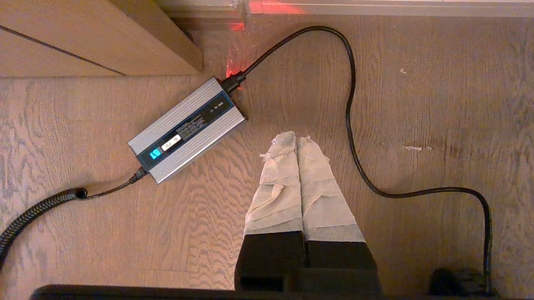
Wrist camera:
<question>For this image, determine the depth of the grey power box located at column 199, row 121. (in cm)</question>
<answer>The depth is 50.8 cm.</answer>
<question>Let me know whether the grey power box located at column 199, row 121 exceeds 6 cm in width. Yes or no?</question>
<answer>yes</answer>
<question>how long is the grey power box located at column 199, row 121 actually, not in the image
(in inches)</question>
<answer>I'd put the grey power box located at column 199, row 121 at 8.3 in.</answer>
